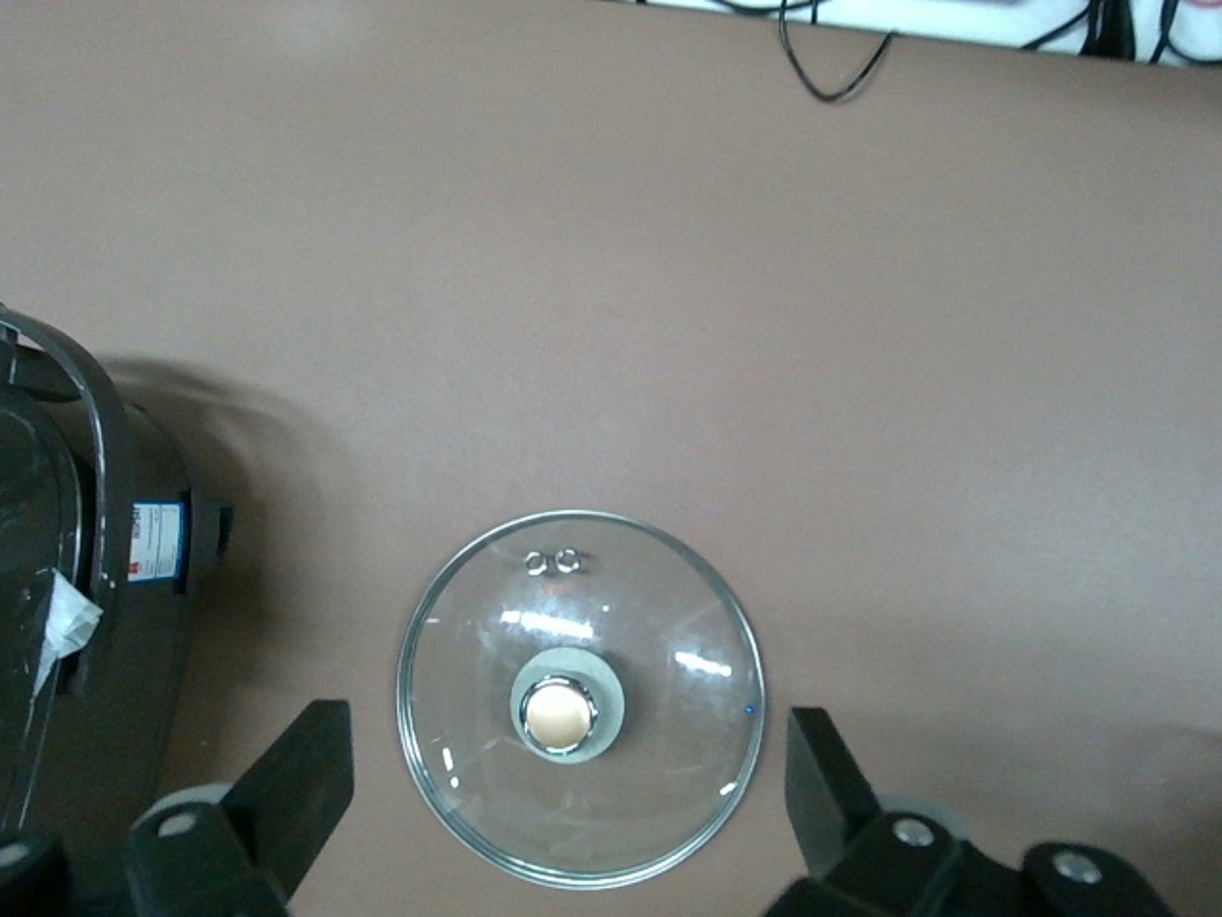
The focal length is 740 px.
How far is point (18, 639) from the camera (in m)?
0.35
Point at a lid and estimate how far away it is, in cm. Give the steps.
Pixel: (583, 679)
Endpoints: (398, 700), (762, 700)
Span in the image = 762 − 398 = 364 px
True span ≈ 24.1 cm
Depth = focal length × true span / span in the image = 740 × 24.1 / 364 = 49.0 cm
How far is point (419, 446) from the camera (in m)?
0.51
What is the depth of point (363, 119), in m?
0.53
